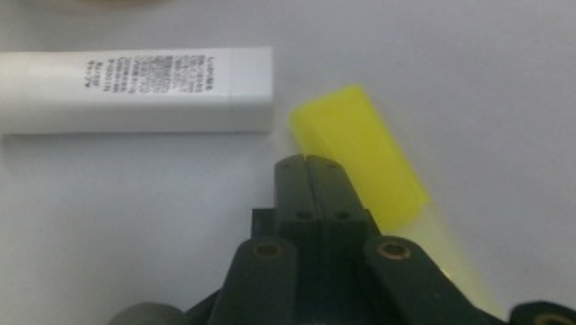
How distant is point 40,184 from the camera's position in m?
0.11

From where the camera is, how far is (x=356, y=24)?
13.6 cm

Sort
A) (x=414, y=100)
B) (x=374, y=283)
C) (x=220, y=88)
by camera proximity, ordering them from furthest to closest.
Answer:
(x=414, y=100)
(x=220, y=88)
(x=374, y=283)

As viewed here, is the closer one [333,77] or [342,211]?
[342,211]

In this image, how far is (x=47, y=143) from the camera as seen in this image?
0.388 feet

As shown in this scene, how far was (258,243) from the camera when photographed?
0.232ft

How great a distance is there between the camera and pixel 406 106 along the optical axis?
0.12 metres

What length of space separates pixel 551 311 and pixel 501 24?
110 millimetres

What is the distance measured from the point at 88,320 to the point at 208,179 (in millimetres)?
49

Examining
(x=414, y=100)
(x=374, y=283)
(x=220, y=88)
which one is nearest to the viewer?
(x=374, y=283)

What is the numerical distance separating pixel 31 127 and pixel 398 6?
0.12 m

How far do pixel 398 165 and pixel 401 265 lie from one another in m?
0.04

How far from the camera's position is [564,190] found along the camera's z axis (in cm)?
11.5

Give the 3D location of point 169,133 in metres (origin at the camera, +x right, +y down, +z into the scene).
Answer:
(-0.037, -0.009, 0.120)

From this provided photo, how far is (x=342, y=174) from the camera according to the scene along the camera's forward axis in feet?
0.30

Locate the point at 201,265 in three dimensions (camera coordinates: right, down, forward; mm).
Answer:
(-24, 28, 106)

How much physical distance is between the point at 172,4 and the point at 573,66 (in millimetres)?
137

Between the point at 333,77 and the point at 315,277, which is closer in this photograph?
the point at 315,277

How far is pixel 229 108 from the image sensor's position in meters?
0.10

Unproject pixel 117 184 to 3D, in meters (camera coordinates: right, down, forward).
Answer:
(-0.051, 0.007, 0.114)

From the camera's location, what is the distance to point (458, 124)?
0.12 m
